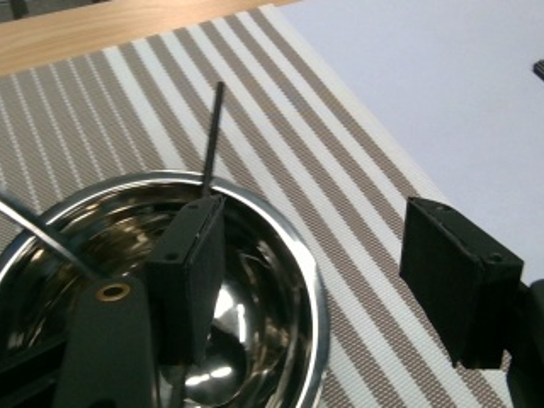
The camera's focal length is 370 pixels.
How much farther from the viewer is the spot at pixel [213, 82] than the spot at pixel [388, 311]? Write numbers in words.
Eight centimetres.
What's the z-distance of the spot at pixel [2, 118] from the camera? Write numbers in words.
Twenty-five centimetres.
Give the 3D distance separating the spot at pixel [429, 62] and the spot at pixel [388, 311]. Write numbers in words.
Twenty-two centimetres.
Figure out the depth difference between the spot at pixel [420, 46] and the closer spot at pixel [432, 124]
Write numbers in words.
Four centimetres.
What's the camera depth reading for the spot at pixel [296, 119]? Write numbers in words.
Twenty-seven centimetres.
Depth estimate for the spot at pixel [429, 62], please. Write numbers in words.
Thirty-one centimetres.
